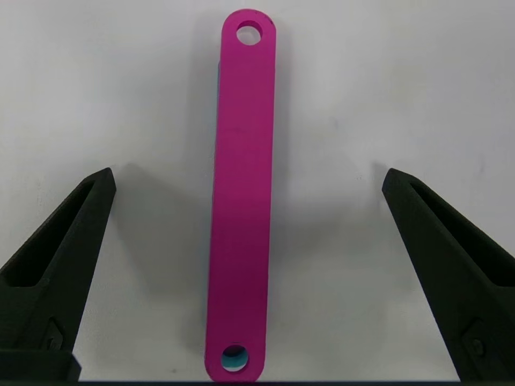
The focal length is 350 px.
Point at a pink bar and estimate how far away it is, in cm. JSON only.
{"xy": [240, 223], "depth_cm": 11.9}
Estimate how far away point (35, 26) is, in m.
0.141
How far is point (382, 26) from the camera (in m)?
0.147
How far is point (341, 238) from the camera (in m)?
0.135
